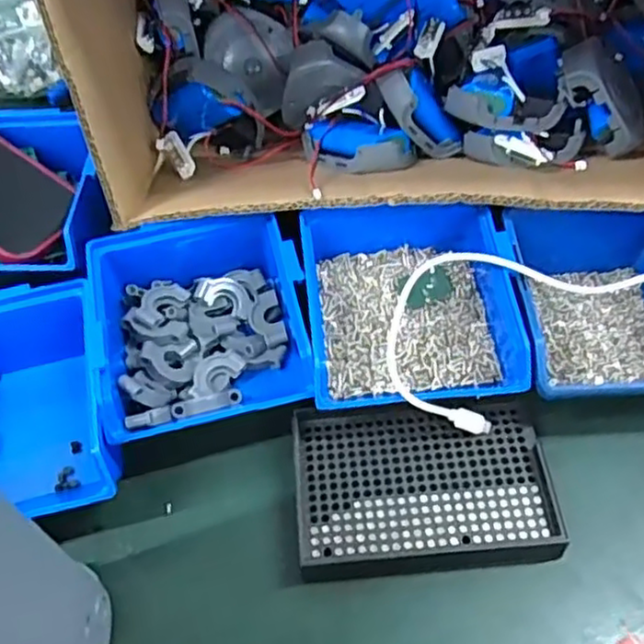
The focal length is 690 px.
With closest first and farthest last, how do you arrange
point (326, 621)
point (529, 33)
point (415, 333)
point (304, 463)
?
point (326, 621) → point (304, 463) → point (415, 333) → point (529, 33)

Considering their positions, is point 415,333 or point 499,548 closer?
point 499,548

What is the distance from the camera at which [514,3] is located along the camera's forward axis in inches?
18.41

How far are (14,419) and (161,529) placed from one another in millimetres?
127

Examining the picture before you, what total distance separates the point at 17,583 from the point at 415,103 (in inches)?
13.77

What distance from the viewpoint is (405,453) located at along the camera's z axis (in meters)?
0.383

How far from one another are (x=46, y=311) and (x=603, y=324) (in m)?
0.361

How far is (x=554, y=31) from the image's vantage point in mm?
464

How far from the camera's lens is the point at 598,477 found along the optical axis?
1.239 ft

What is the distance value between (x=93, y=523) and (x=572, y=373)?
289 millimetres

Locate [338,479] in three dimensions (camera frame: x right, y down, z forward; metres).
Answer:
(0.009, 0.086, 0.375)

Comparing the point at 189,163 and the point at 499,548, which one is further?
the point at 189,163

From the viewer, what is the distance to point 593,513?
0.365 metres

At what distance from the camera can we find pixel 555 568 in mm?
350

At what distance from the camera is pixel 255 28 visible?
490mm

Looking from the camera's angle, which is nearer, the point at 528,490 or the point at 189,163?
the point at 528,490

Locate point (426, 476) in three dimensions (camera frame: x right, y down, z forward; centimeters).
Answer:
(5.7, 8.4, 37.5)

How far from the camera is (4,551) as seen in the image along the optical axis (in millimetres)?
249

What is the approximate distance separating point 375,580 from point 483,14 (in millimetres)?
392

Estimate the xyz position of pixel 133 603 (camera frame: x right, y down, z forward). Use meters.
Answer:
(-0.098, 0.146, 0.357)

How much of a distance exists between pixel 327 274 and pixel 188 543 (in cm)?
18.2

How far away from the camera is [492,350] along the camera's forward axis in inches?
15.87

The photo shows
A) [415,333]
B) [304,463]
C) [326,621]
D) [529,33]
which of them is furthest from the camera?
[529,33]
